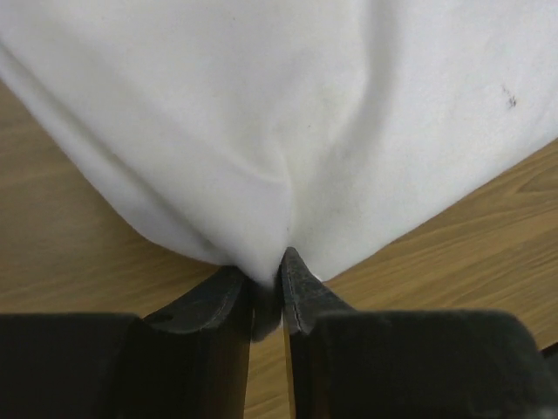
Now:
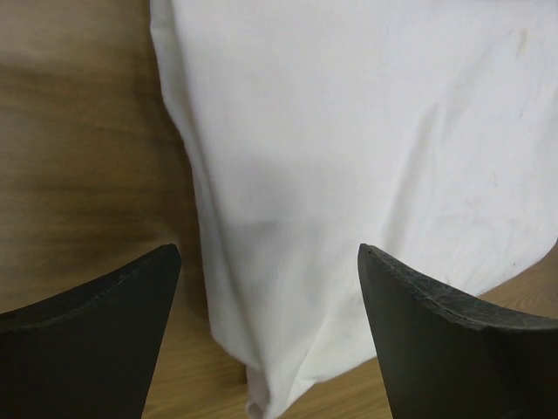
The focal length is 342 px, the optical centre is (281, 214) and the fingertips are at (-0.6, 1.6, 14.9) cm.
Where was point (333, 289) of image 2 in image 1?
[285, 142]
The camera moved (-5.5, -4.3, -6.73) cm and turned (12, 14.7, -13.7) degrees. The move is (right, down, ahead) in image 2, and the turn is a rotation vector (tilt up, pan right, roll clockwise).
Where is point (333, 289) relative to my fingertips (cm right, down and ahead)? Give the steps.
Match in image 1: (285, 142)
Lens distortion: small
Without the rotation = (285, 142) rotated by (-12, -14.7, 13.7) degrees = (206, 206)
Disparity in x = 206 - 333 = -127 px
Pixels from centre = 206 - 281 = -75 px
Depth = (focal length * move right - pixels from centre * move ahead) / disparity = (342 * (-5.5) - (-75) * (-6.73)) / (-127) = (-1881 - 504.75) / (-127) = -2385.75 / (-127) = 18.8 cm
Right of the camera = (x - centre x) * depth / focal length = (333 - 281) * 18.8 / 342 = 2.9 cm
Down from the camera = (y - centre y) * depth / focal length = (289 - 214) * 18.8 / 342 = 4.1 cm
Offset = (right, down, depth) - fingertips = (2.9, 4.1, 18.8) - (-0.6, 1.6, 14.9) = (3.5, 2.5, 3.9) cm
Between the fingers? no
